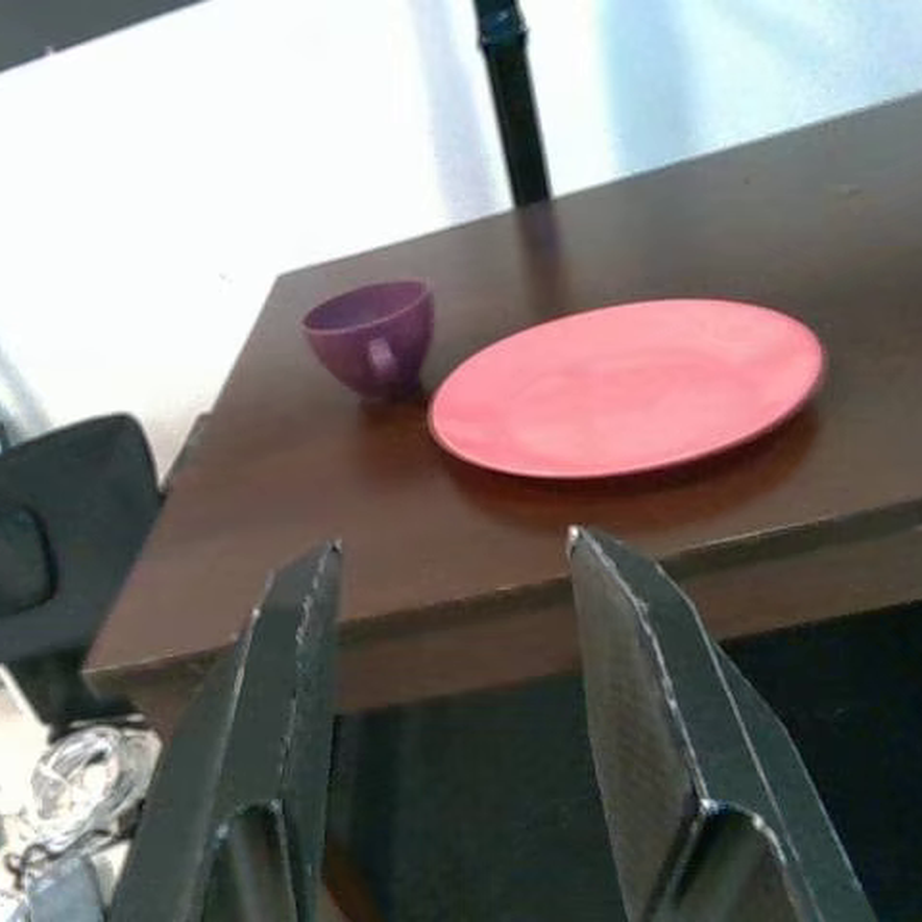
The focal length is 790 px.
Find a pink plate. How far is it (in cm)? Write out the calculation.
Location: (629, 385)
Edges: (428, 425), (824, 355)
Apparent size = sqrt((824 - 428)^2 + (425 - 355)^2) = 402 px
Actual size ≈ 21.8 cm
Depth = focal length * actual size / apparent size = 790 * 21.8 / 402 = 42.8 cm
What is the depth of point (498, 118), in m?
1.011
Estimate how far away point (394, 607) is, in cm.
37.1
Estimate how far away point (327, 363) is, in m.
0.557
